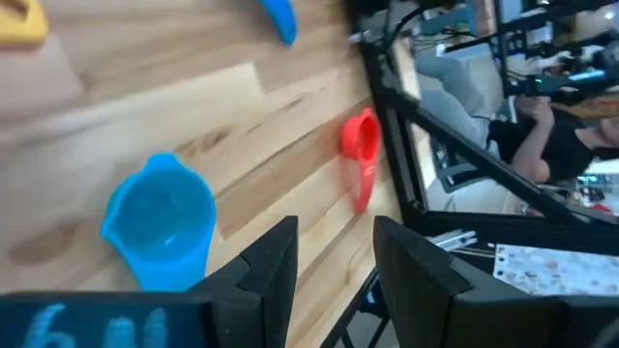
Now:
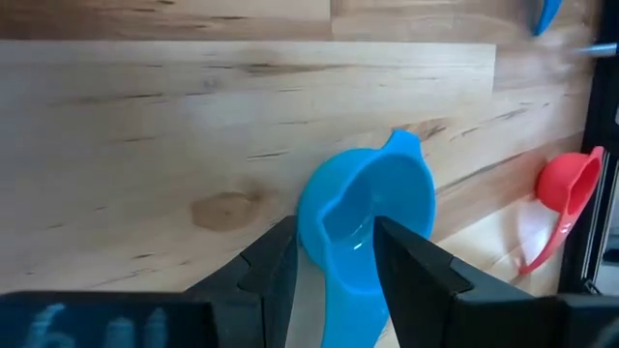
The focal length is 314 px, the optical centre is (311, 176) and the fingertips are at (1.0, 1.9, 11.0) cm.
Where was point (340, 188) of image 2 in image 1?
[115, 206]
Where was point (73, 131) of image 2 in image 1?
out of view
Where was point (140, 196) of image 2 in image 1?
out of view
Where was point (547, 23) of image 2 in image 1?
[292, 35]
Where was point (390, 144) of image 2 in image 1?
[148, 167]
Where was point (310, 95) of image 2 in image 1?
[89, 147]
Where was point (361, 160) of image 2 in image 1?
[127, 184]
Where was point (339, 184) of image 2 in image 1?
[115, 203]
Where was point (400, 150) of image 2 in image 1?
[159, 168]
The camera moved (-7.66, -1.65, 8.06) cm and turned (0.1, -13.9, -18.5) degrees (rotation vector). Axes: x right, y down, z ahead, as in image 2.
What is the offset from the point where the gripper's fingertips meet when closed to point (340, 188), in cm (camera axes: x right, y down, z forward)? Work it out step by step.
Same point in image 1: (115, 206)
Lens distortion: small
Corrected for the turn = (115, 206) rotated by (-0.1, 13.9, 18.5) degrees = (208, 158)
Parallax in x = 208 - 340 = -132 px
Pixels from centre = 208 - 311 = -103 px
Depth = (focal length * move right - pixels from centre * move ahead) / parallax = (314 * (-7.66) - (-103) * 8.06) / (-132) = (-2405.24 - (-830.18)) / (-132) = -1575.06 / (-132) = 11.9 cm
Right of the camera = (x - centre x) * depth / focal length = (340 - 311) * 11.9 / 314 = 1.1 cm
Down from the camera = (y - centre y) * depth / focal length = (188 - 176) * 11.9 / 314 = 0.5 cm
From the fingertips = (right, down, depth) - fingertips = (1.1, 0.5, 11.9) - (1.0, 1.9, 11.0) = (0.1, -1.4, 0.9) cm
Would closing now pinch that exact spot? maybe
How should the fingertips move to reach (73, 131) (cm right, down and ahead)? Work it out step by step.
Same point in image 1: out of view, so can't triangulate
Estimated depth ~ 9.6 cm
Right of the camera = (x - centre x) * depth / focal length = (73 - 311) * 9.6 / 314 = -7.3 cm
Down from the camera = (y - centre y) * depth / focal length = (131 - 176) * 9.6 / 314 = -1.4 cm
From the fingertips = (right, down, depth) - fingertips = (-7.3, -1.4, 9.6) - (1.0, 1.9, 11.0) = (-8.3, -3.3, -1.4) cm
Would closing now pinch that exact spot? no
